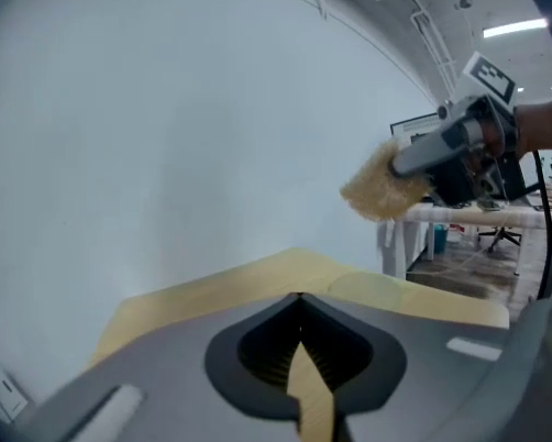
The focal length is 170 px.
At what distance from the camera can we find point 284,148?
0.571 metres

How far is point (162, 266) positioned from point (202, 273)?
0.390 feet

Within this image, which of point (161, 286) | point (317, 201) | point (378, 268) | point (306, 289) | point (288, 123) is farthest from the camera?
point (378, 268)

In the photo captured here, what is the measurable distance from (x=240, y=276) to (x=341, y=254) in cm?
51.4

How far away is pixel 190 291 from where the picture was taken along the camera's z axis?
0.406m

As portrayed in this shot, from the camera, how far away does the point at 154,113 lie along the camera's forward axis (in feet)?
1.226

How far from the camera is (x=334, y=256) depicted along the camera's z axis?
73.9 cm

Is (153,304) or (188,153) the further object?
(188,153)

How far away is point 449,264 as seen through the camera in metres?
1.081

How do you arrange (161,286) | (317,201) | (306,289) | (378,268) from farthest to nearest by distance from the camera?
(378,268) > (317,201) > (161,286) > (306,289)

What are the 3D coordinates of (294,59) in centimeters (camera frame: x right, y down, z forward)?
(5.8, -70.3, 53.9)

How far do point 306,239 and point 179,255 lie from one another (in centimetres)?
44.6

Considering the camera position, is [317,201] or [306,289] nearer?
[306,289]

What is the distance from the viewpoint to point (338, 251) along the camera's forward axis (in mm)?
747

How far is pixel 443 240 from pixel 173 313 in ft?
7.092

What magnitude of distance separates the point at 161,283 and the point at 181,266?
0.262 ft

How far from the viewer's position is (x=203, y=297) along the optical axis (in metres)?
0.377

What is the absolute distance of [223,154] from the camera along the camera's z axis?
48.1 cm

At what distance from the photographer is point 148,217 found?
40.4 cm

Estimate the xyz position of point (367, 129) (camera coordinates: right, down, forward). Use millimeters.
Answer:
(524, -536, 789)

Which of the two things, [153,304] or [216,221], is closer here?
[153,304]

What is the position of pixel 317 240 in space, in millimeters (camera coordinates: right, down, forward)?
(172, 82, 678)

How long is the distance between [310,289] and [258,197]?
334mm
